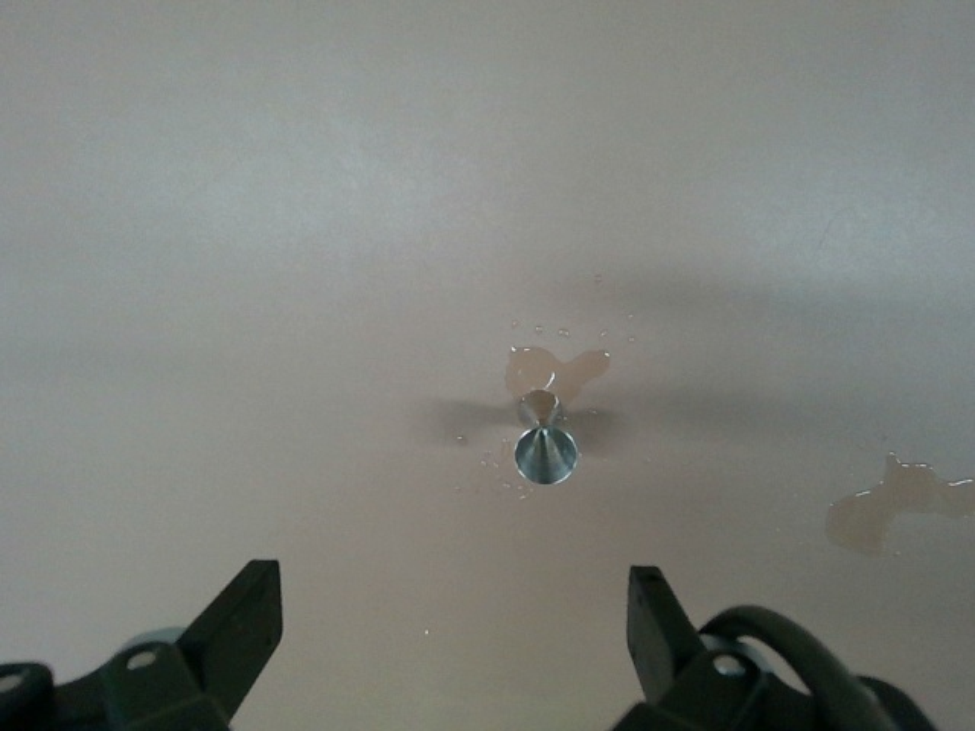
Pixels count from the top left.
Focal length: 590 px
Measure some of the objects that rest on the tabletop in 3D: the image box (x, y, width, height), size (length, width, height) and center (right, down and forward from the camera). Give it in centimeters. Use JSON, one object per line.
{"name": "silver metal jigger", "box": [515, 390, 64, 94], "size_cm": [4.7, 4.1, 11.2], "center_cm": [4.8, 5.8, 50.7]}

